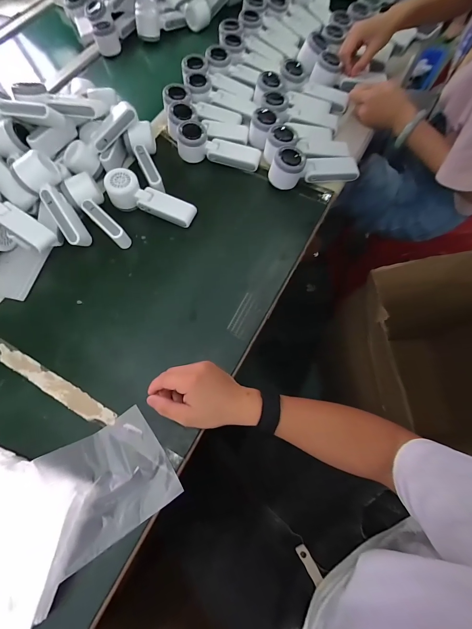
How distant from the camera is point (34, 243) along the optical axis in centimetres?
47.4

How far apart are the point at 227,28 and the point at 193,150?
36.1 cm

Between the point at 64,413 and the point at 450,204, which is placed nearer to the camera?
the point at 64,413

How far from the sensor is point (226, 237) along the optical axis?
1.650 ft

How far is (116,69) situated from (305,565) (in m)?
1.22

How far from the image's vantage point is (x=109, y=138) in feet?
1.76

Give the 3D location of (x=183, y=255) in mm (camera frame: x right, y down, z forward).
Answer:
(-92, -105, 501)

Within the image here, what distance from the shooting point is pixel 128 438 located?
38.7 centimetres

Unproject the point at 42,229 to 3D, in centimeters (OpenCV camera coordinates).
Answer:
(-32.7, -14.3, 47.9)

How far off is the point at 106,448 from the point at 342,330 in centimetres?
65.5

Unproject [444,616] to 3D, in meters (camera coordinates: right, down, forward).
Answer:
(0.171, 0.248, 0.233)

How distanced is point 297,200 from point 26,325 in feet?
1.72

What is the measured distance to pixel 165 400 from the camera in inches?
14.18

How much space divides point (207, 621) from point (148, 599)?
0.12m

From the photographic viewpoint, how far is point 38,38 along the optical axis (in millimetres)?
877

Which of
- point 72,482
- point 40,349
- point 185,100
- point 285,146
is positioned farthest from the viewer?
point 185,100

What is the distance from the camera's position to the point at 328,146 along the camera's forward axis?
564 mm

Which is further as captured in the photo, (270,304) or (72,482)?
(270,304)

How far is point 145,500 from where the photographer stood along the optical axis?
0.35 metres

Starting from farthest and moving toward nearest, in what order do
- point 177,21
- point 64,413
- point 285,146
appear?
point 177,21 → point 285,146 → point 64,413

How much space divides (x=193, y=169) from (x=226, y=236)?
0.697ft

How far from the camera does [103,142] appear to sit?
1.757ft

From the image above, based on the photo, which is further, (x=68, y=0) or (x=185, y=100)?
(x=68, y=0)
